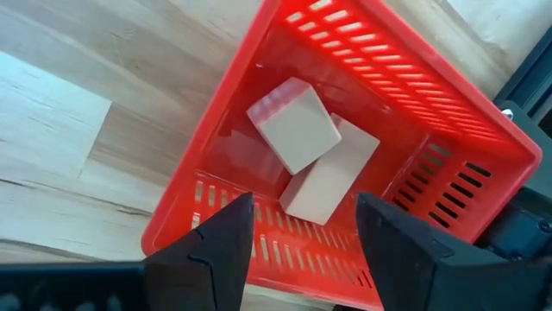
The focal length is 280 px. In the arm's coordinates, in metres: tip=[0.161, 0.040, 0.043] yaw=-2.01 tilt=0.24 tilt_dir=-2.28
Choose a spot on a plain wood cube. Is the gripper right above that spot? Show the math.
Plain wood cube: at (290, 117)
Spot straight below the gripper: (293, 175)
Error right in the image ~ -0.002 m
Error up in the image ~ 0.028 m
Image right, in the arm's axes = (cos(yaw), sin(yaw)) = (cos(-2.01), sin(-2.01)) = (-0.425, -0.905)
Image up, in the arm's axes = (-sin(yaw), cos(yaw)) = (0.905, -0.425)
Move = error right * image right + error up * image up = -0.002 * (-0.425, -0.905) + 0.028 * (0.905, -0.425) = (0.026, -0.010) m
Target = tip + move = (0.161, 0.040) + (0.026, -0.010) = (0.187, 0.030) m
Distance to move = sqrt(0.026**2 + (-0.010)**2) = 0.028 m
Lined up (within 0.02 m)? 0.028 >= 0.02, so no
